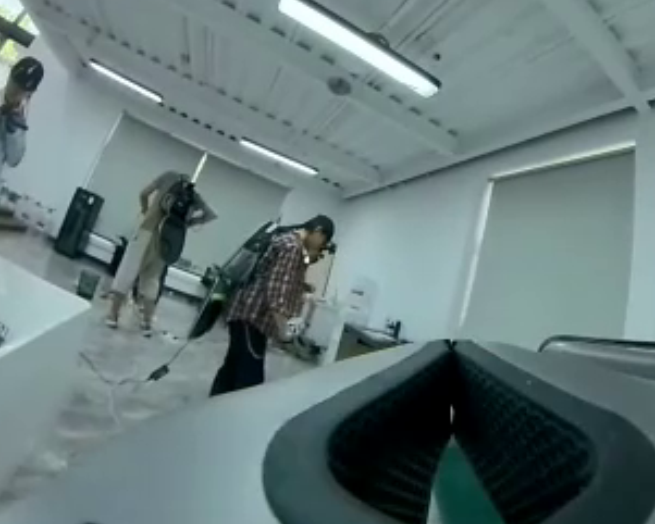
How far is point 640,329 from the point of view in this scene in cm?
133.0

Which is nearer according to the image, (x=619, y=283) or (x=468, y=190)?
(x=619, y=283)

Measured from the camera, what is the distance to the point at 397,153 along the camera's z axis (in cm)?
414.6

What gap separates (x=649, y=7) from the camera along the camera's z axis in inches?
32.65

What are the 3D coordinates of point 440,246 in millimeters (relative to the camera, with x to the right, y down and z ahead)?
(1170, -134, 3361)

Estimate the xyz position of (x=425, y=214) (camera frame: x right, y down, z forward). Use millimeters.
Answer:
(1131, -547, 3762)

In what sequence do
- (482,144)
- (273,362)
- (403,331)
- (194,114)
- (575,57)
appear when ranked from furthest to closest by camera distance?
(194,114)
(273,362)
(403,331)
(482,144)
(575,57)

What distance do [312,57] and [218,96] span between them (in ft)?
7.11

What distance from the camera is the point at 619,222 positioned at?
1.65 meters

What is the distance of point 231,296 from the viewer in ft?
6.95

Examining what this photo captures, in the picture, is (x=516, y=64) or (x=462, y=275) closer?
(x=516, y=64)

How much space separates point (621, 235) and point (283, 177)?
484.0 centimetres

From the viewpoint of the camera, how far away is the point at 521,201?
2550 mm

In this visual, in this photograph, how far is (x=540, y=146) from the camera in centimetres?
235.4

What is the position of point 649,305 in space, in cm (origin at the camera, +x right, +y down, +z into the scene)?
(173.1, 36.6, 129.9)

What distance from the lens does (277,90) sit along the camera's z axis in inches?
141.78

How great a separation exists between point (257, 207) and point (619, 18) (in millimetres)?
5311

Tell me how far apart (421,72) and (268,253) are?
1538 mm

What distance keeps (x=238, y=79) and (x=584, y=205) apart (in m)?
3.92

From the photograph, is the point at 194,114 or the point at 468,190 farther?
the point at 194,114

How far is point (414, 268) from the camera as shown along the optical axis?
12.138ft

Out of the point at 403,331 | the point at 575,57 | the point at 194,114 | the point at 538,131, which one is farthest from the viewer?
the point at 194,114

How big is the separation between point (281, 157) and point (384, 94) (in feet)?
7.74
